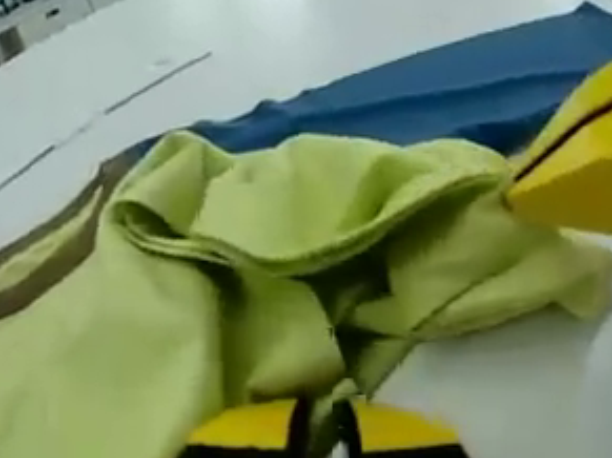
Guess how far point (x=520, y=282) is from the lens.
12.3 cm
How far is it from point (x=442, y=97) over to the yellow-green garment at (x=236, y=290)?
17.6 cm
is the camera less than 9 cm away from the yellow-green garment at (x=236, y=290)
No
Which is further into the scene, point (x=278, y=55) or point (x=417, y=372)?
Point (x=278, y=55)
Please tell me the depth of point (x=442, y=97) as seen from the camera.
24.9 cm
